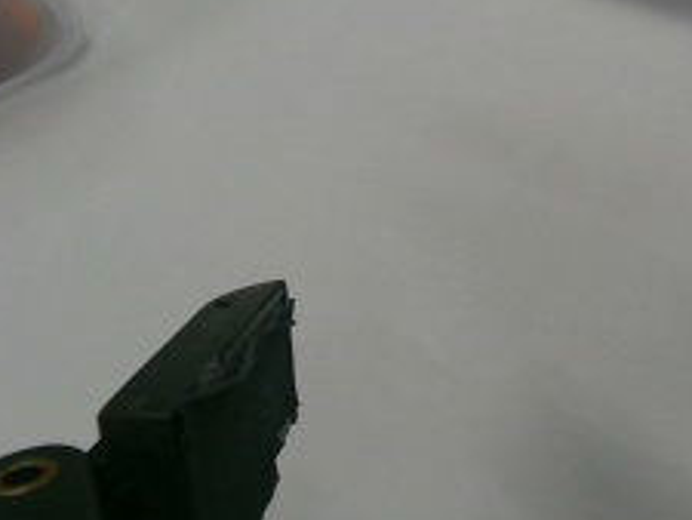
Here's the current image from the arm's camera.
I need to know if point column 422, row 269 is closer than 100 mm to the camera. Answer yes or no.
No

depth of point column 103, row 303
187 mm

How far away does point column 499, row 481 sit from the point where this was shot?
138 mm

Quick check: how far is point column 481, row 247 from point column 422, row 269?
16 mm

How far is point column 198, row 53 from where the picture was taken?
234 mm

